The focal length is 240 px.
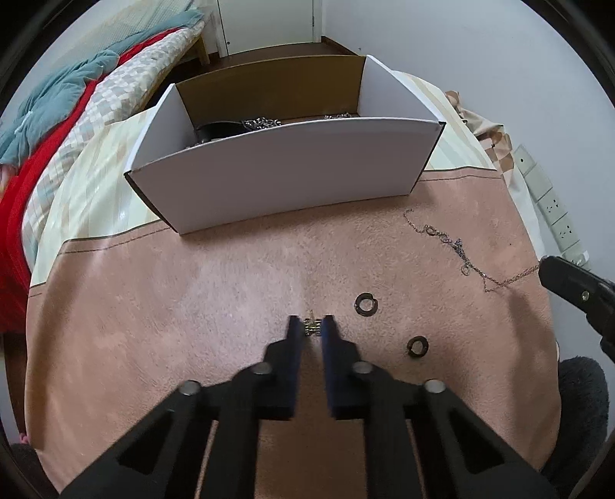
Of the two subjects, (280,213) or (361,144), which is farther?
(280,213)

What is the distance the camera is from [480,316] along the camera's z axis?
0.13 metres

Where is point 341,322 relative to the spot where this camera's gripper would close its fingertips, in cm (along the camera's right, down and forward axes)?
(1.9, 0.1, 0.2)

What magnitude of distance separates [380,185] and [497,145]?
0.66 metres

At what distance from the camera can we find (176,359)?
0.401 feet

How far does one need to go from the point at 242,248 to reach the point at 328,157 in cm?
7.9

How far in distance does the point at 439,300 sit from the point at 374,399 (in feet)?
0.33

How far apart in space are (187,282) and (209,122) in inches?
6.11

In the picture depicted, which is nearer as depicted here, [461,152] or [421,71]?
[461,152]

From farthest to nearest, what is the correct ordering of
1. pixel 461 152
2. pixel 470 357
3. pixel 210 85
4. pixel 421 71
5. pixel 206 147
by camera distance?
pixel 421 71, pixel 461 152, pixel 210 85, pixel 470 357, pixel 206 147

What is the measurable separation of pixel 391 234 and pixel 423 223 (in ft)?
0.10

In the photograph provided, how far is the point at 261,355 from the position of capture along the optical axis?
125 millimetres

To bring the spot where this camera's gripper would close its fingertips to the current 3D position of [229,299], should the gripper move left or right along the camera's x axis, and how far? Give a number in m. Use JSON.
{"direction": "left", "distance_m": 0.049}

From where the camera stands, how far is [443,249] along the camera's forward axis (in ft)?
0.49

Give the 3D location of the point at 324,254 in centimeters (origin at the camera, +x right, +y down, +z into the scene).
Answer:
(1.0, -0.4, 14.9)

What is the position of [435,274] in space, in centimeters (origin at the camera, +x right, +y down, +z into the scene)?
(8.5, 1.0, 14.3)

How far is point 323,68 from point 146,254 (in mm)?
217

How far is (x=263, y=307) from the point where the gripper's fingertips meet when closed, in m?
0.03

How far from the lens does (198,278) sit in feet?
0.47

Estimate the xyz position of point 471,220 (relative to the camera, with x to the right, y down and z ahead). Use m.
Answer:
(0.136, -0.033, 0.161)

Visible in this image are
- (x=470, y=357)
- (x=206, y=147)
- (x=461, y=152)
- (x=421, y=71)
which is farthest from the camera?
(x=421, y=71)

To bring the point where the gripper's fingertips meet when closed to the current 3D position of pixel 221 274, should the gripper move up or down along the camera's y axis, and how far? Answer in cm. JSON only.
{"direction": "up", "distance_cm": 2.6}

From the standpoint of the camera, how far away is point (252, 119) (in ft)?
0.64

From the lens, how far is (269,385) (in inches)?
2.89

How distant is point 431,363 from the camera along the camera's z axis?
121 mm

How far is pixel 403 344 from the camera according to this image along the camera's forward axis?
0.13 meters
